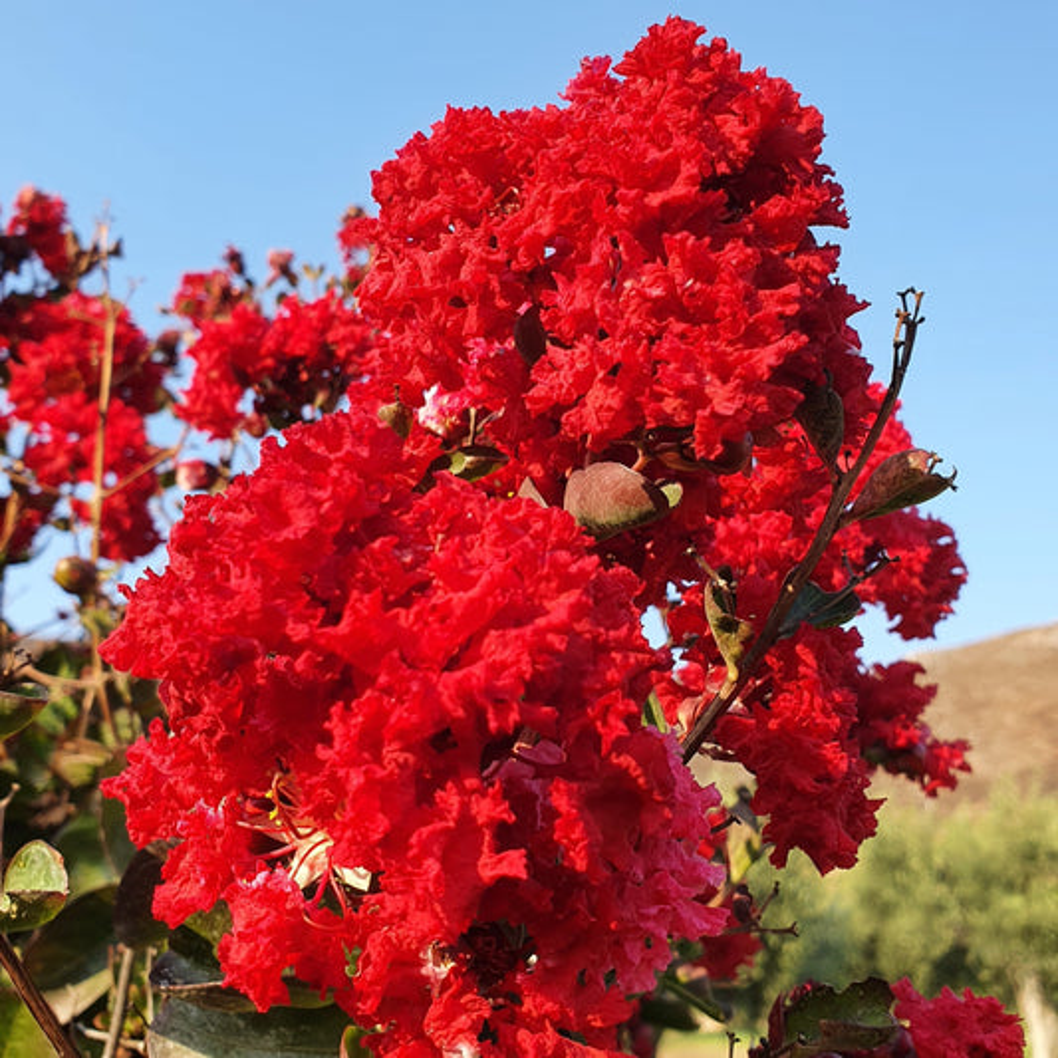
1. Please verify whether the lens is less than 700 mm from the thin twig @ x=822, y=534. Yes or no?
yes
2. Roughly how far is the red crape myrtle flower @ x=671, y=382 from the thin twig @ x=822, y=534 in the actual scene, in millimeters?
Estimated: 57 mm.
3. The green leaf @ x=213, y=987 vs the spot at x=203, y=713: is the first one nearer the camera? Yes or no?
no
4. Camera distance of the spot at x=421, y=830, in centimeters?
Depth: 33.2 cm.
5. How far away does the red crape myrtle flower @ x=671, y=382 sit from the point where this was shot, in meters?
0.392 m or so.
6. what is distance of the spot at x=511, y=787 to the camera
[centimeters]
Depth: 34.5 cm.
